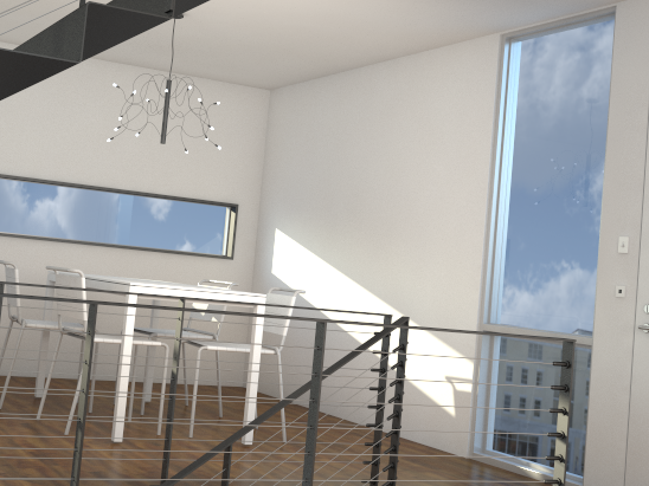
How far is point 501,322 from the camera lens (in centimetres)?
543

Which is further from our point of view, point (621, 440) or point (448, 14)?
point (448, 14)

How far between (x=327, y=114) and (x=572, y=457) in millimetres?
2953

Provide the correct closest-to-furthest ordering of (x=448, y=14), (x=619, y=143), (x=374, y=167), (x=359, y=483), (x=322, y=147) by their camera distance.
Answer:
(x=359, y=483), (x=619, y=143), (x=448, y=14), (x=374, y=167), (x=322, y=147)

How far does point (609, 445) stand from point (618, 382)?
0.27 m

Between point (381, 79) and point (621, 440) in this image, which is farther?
point (381, 79)

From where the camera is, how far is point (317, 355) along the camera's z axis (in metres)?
3.04

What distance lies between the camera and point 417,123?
6.10 meters

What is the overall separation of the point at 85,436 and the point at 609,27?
3.08 metres

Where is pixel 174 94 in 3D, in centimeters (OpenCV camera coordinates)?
(-107, -106, 739)

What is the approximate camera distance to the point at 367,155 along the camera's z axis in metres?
6.53

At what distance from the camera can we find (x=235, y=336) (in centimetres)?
766

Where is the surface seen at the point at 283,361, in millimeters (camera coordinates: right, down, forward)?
(-282, 804, 7196)

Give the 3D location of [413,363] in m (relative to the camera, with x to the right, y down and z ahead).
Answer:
(0.49, 0.66, 5.92)

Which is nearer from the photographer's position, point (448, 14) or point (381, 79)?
point (448, 14)

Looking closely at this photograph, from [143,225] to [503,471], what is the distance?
3.29 meters

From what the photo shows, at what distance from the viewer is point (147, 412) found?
5846mm

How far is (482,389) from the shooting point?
5471 millimetres

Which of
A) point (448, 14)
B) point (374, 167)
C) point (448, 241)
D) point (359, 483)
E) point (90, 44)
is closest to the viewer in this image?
point (90, 44)

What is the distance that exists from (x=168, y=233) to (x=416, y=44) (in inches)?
97.4

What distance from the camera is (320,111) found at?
709 centimetres

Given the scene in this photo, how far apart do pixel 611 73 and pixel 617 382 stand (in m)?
1.38

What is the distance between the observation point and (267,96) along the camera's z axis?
7.76 meters
